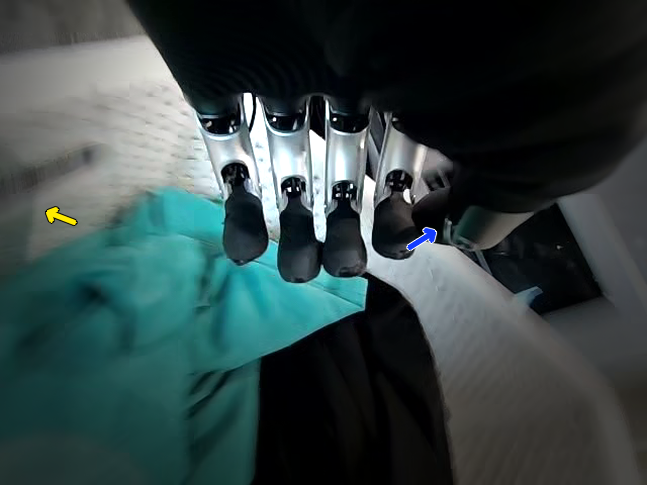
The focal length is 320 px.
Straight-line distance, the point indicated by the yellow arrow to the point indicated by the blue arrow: 7.9in.
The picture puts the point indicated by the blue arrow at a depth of 4.0in.
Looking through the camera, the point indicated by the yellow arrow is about 6.8in away.
